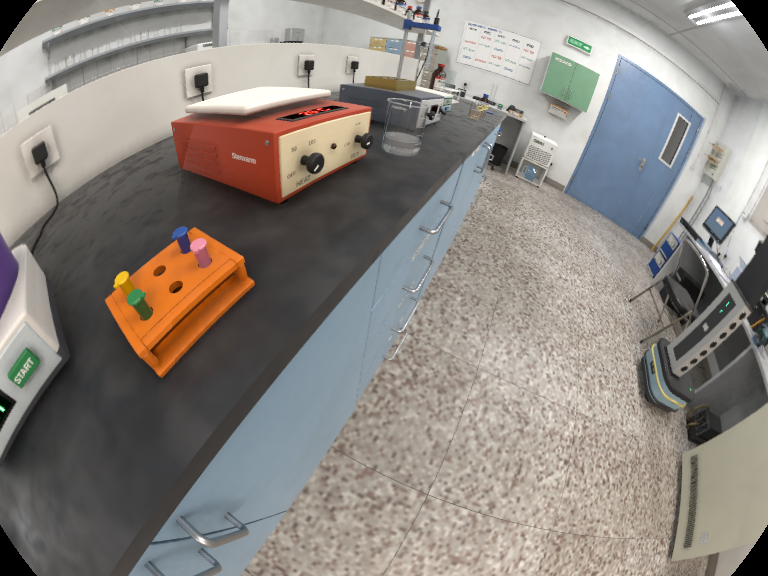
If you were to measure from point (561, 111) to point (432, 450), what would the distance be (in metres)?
3.821

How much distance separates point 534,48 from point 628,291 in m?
3.043

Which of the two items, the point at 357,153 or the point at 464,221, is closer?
the point at 357,153

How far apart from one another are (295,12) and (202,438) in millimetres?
4758

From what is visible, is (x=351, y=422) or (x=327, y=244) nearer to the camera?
(x=327, y=244)

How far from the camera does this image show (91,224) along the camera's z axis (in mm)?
224

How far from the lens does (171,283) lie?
0.156 metres

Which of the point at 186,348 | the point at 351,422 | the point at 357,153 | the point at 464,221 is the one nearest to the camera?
the point at 186,348

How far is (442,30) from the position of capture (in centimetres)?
240.6

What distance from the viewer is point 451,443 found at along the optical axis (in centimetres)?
90.3

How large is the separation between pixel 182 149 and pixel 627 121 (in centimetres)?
427.6

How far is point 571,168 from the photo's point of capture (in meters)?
2.855

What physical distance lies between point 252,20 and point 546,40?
3.672 m

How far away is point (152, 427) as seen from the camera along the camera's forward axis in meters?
0.112

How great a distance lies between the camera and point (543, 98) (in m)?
2.466

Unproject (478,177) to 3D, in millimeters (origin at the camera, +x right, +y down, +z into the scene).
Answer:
(575, -673, 1495)

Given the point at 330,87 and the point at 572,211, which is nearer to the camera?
the point at 330,87

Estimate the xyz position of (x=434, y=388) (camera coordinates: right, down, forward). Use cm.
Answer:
(20.8, 41.5, 105.8)

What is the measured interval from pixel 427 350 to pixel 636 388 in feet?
4.823

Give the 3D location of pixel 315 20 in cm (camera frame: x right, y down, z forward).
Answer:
(-107.4, -419.4, 268.8)

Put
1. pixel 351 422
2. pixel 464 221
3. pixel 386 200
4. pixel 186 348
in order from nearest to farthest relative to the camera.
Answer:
pixel 186 348
pixel 386 200
pixel 351 422
pixel 464 221

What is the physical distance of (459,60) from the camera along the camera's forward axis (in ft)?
8.610

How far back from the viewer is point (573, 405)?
104.2 cm
